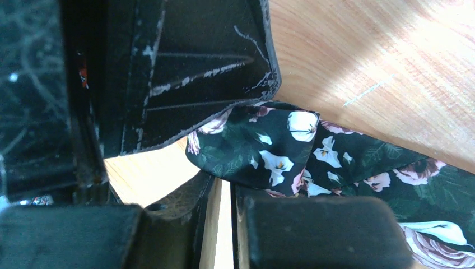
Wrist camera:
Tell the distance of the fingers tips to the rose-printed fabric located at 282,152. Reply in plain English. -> About 6.0 cm.
